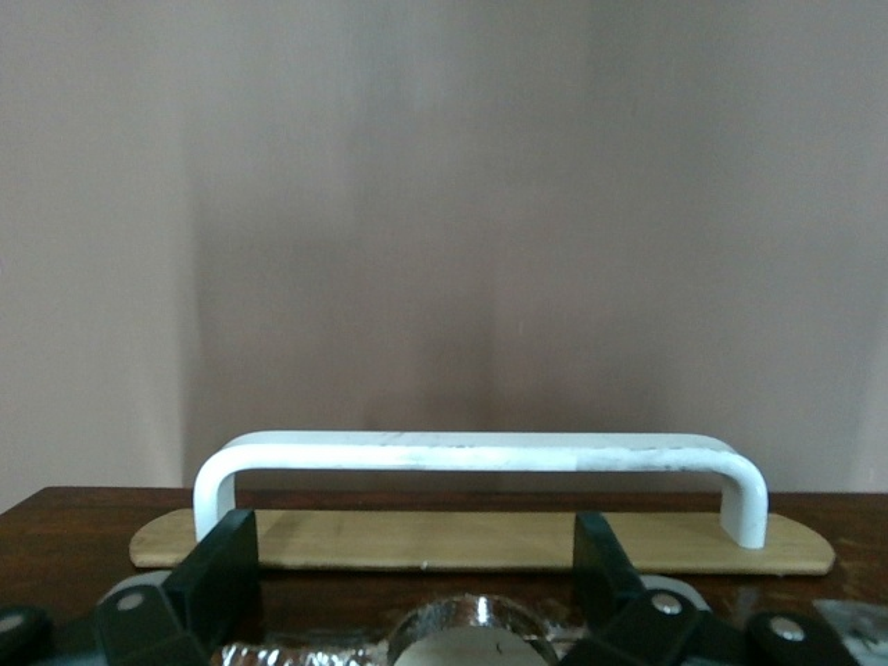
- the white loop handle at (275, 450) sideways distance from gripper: left by 0.04 meters
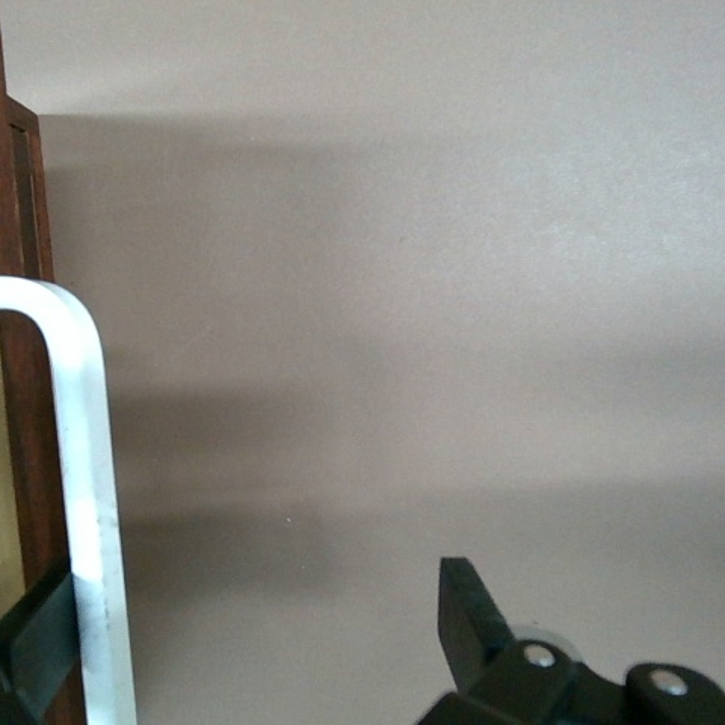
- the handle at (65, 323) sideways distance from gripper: left by 0.04 meters
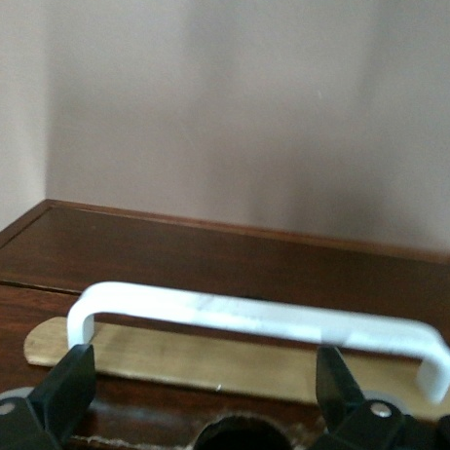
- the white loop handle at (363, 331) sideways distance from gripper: right by 0.07 meters
